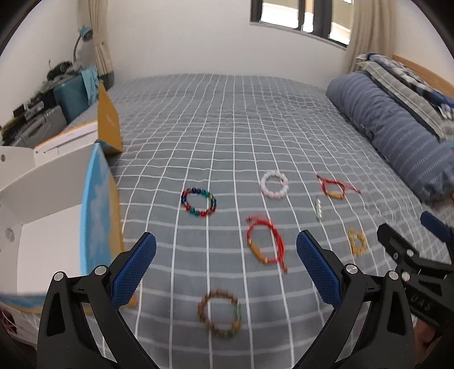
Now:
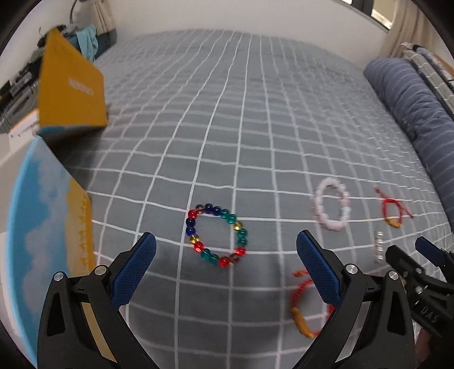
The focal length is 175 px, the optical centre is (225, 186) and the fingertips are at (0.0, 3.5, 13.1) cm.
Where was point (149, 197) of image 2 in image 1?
[159, 187]
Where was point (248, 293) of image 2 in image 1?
[218, 231]
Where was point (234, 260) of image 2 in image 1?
[208, 213]
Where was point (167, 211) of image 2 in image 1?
[170, 193]
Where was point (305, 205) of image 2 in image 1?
[254, 186]
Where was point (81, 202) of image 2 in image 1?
[115, 190]
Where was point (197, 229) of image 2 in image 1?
[187, 200]
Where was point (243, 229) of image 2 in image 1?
[214, 199]
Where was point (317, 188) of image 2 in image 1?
[262, 178]
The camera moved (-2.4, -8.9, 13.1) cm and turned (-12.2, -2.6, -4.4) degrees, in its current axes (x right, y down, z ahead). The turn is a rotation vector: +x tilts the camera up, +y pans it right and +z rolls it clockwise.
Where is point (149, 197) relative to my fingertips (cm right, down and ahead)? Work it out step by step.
In image 1: (159, 187)
Lens distortion: small
With the camera's turn undone = (159, 187) rotated by (12.2, 2.6, 4.4) degrees = (168, 145)
Shift in y = 145 − 197 = -52 px
Pixels from centre = 145 − 186 = -41 px
Depth = (focal length × move down − pixels from centre × move ahead) ÷ shift = (175 × (-8.9) − (-41) × 13.1) ÷ (-52) = (-1557.5 − (-537.1)) ÷ (-52) = -1020.4 ÷ (-52) = 19.6 cm
Right of the camera ≈ -9.1 cm
Down from the camera ≈ 1.4 cm
Offset = (right, down, depth) − fingertips = (-9.1, 1.4, 19.6) − (0.0, 3.5, 13.1) = (-9.1, -2.1, 6.5) cm
Between the fingers? no
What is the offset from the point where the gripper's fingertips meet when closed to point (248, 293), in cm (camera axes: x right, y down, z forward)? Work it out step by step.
In image 1: (218, 231)
Lens distortion: too large to triangulate
Estimated depth ≈ 14.0 cm
Right of the camera ≈ 2.2 cm
Down from the camera ≈ 10.0 cm
Offset = (right, down, depth) − fingertips = (2.2, 10.0, 14.0) − (0.0, 3.5, 13.1) = (2.2, 6.5, 0.9) cm
Between the fingers? no
